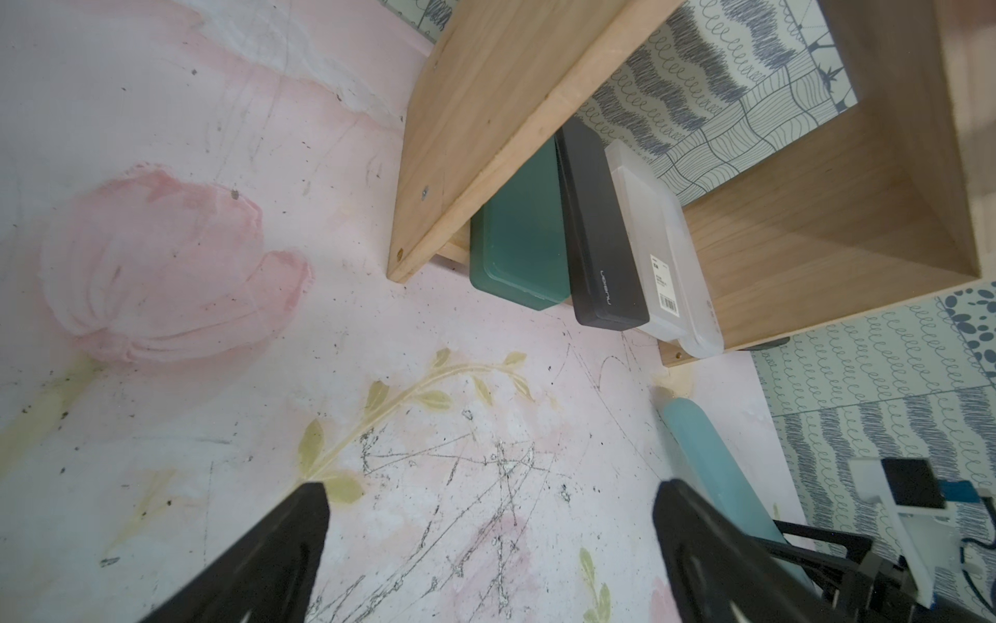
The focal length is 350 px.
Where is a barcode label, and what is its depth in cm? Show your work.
Position in the image: (662, 271)
Endpoints: (659, 259), (670, 312)
Size in the image = sqrt((670 - 659)^2 + (312 - 259)^2) = 54 px
Actual size: about 5.3 cm
Depth = focal length * actual size / size in the image = 350 * 5.3 / 54 = 34.4 cm
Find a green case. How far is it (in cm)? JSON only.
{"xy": [516, 226], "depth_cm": 23.1}
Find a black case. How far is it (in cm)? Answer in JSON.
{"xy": [607, 293], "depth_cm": 27.0}
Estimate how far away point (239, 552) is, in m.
0.070
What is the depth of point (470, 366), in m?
0.281
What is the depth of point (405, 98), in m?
0.345
